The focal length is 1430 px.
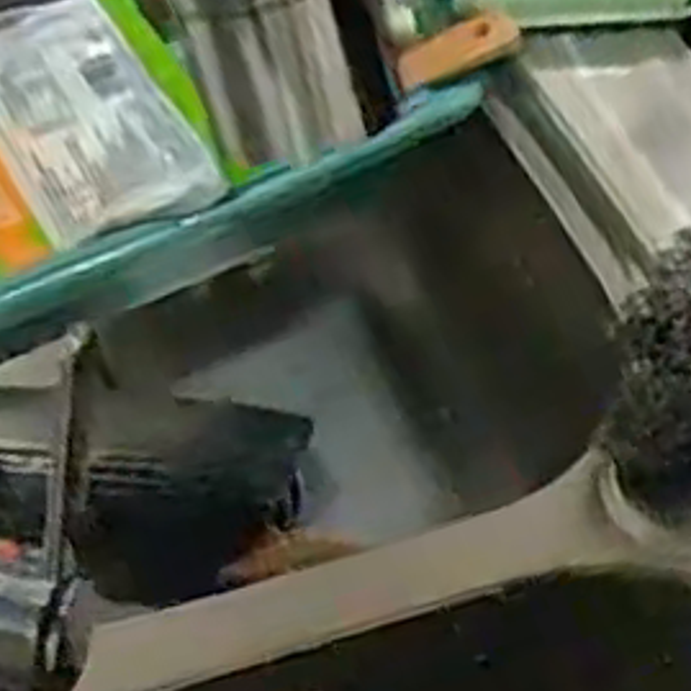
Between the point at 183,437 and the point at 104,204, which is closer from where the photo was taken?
the point at 104,204

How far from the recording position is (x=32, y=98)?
1.900 ft

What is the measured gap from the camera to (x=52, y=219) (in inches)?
22.06

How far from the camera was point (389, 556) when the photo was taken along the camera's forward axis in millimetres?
470

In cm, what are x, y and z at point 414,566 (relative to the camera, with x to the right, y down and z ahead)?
(2.3, 7.3, 46.8)

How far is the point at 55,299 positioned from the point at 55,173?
5.0 centimetres

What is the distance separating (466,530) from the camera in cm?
47.8

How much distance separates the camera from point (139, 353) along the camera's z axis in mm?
613

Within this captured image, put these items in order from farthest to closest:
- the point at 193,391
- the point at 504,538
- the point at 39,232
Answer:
the point at 193,391, the point at 39,232, the point at 504,538

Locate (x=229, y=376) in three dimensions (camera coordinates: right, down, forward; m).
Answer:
(-0.051, 0.014, 0.633)

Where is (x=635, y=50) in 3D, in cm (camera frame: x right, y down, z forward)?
(13.3, -13.5, 66.8)

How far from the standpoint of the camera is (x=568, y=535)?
0.470 m

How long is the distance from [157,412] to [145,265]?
0.254ft

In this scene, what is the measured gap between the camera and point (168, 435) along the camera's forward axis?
63.9 cm

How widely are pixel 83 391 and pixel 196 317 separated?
58mm

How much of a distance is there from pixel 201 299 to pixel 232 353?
0.033 meters

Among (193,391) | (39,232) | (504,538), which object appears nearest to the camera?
(504,538)

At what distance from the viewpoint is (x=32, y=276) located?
0.562m

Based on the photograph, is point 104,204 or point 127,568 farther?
point 127,568

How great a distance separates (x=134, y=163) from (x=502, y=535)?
0.217 m

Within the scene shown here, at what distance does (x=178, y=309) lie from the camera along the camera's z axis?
0.608m

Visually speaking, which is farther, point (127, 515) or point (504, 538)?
point (127, 515)

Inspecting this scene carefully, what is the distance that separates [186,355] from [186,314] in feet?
0.067
